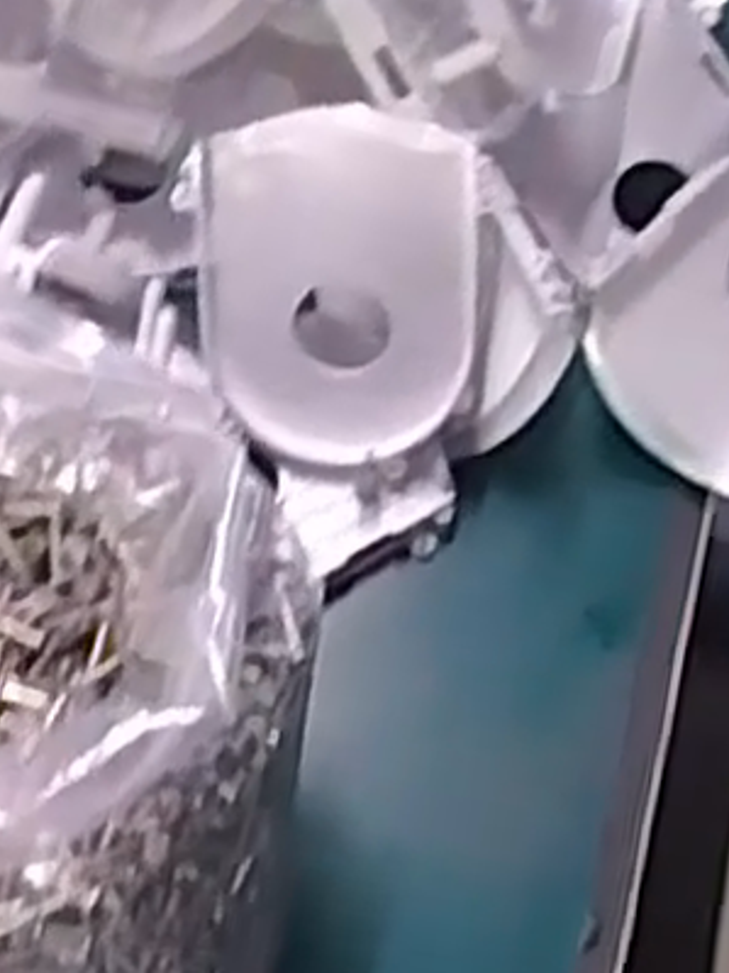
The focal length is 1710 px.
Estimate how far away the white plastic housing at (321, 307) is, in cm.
41.8
